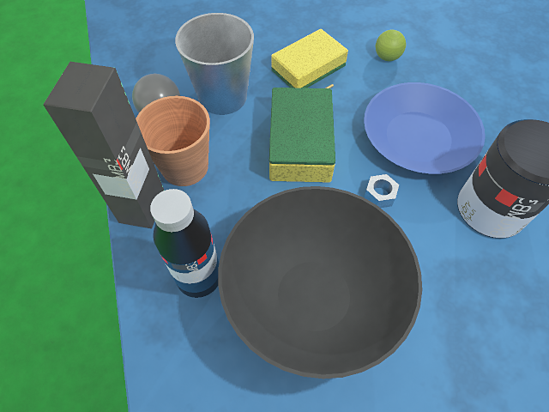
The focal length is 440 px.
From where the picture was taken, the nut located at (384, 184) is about 19.3 inches away.
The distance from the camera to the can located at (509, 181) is 15.4 inches.
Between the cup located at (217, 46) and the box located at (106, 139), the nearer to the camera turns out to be the box.
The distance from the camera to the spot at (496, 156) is 15.7 inches.
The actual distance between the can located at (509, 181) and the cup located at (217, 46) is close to 14.4 inches.
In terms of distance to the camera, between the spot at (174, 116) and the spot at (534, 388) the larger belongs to the spot at (174, 116).
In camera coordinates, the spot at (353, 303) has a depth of 16.7 inches.
